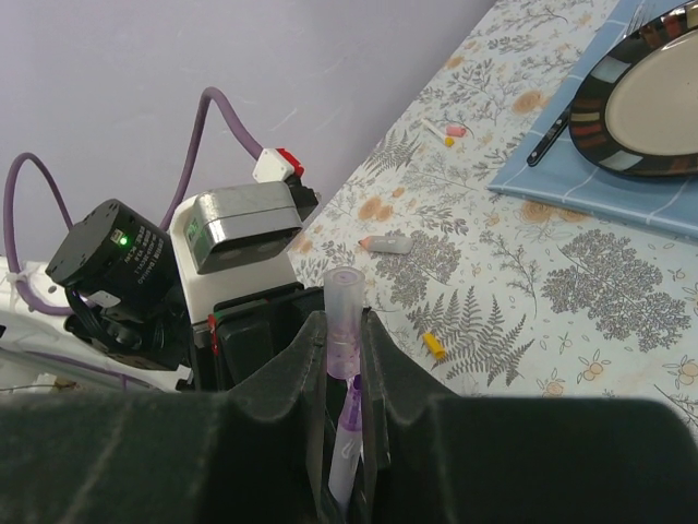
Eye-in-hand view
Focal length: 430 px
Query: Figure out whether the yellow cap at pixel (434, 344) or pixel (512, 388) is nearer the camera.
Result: pixel (512, 388)
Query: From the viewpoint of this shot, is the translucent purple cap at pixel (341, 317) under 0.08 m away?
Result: nope
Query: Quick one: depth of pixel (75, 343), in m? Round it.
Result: 0.42 m
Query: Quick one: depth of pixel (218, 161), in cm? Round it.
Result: 71 cm
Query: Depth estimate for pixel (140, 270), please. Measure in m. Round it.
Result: 0.24 m
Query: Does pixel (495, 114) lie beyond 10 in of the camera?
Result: yep
